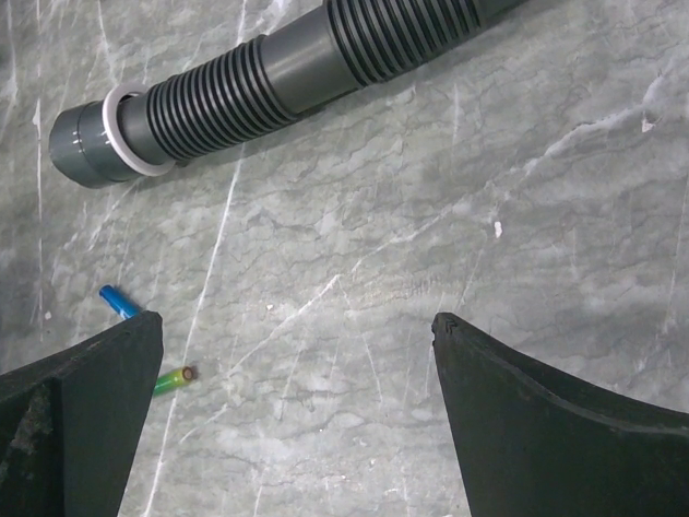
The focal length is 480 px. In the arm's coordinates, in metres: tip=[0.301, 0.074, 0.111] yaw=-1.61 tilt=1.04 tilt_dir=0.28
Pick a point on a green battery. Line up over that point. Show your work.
Green battery: pixel (174, 379)
Going straight down, the gripper lands at: (398, 313)
Error right in the image: about -0.138 m
Error up in the image: about -0.041 m
Image right, in the arm's axes = (cos(yaw), sin(yaw)) = (cos(-1.61), sin(-1.61)) = (-0.039, -0.999)
Image up, in the arm's axes = (-sin(yaw), cos(yaw)) = (0.999, -0.039)
Move = error right * image right + error up * image up = -0.138 * (-0.039, -0.999) + (-0.041) * (0.999, -0.039) = (-0.036, 0.139) m
New position = tip + move = (0.301, 0.074) + (-0.036, 0.139) = (0.265, 0.213) m
Length of the move = sqrt((-0.036)^2 + 0.139^2) = 0.144 m
Already lined up (within 0.02 m)? 0.144 >= 0.02, so no
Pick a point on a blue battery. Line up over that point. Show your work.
Blue battery: pixel (109, 294)
Going straight down, the gripper lands at: (398, 313)
Error right in the image: about -0.199 m
Error up in the image: about 0.010 m
Image right, in the arm's axes = (cos(yaw), sin(yaw)) = (cos(-1.61), sin(-1.61)) = (-0.039, -0.999)
Image up, in the arm's axes = (-sin(yaw), cos(yaw)) = (0.999, -0.039)
Move = error right * image right + error up * image up = -0.199 * (-0.039, -0.999) + 0.010 * (0.999, -0.039) = (0.018, 0.198) m
New position = tip + move = (0.301, 0.074) + (0.018, 0.198) = (0.319, 0.272) m
Length of the move = sqrt(0.018^2 + 0.198^2) = 0.199 m
Already lined up (within 0.02 m)? 0.199 >= 0.02, so no
